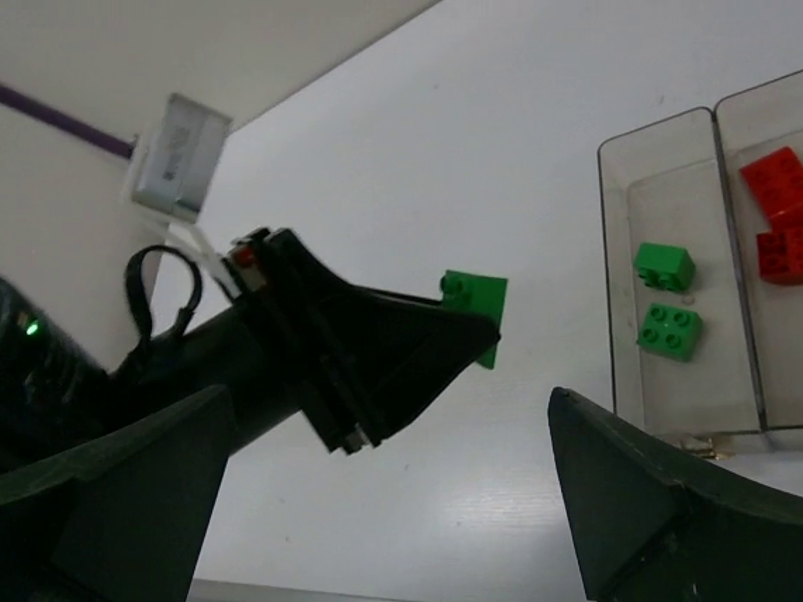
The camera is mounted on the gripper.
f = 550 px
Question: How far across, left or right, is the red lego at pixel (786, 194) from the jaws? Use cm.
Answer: 25.2 right

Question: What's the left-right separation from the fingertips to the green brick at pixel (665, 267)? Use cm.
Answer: 17.9 right

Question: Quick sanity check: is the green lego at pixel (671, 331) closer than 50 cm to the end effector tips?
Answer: yes

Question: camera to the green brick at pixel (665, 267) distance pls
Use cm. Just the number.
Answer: 37.7

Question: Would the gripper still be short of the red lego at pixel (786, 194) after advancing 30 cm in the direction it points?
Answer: no

